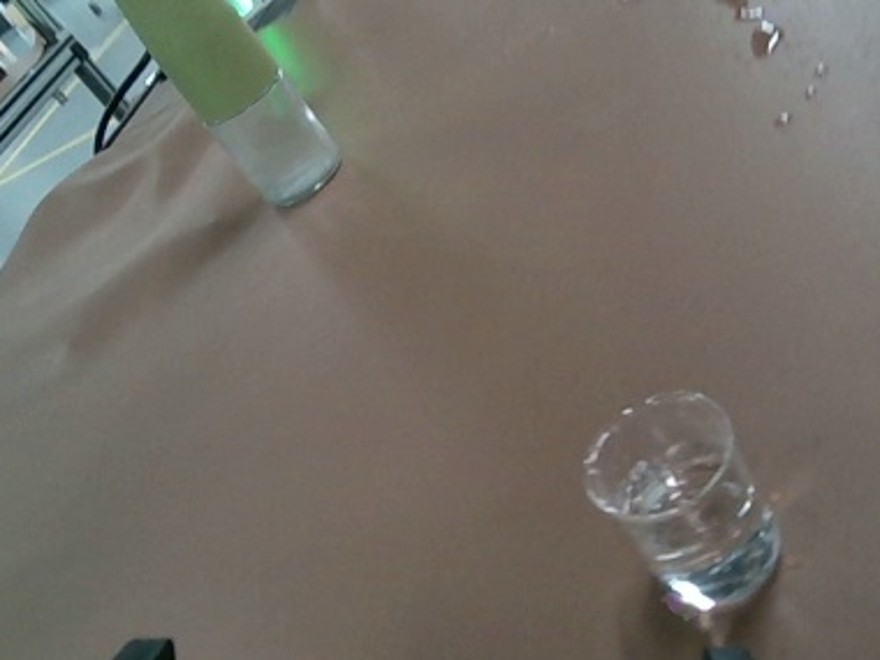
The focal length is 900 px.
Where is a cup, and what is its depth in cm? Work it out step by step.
Pixel: (693, 508)
Endpoints: (631, 533), (749, 474)
Size in pixels = √((749 - 631)² + (533 - 474)²) = 132 px
Actual size ≈ 4.1 cm
Depth = focal length × actual size / size in pixels = 900 × 4.1 / 132 = 28.0 cm
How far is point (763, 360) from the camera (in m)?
0.361
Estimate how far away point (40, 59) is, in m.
1.899
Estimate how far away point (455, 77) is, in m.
0.714
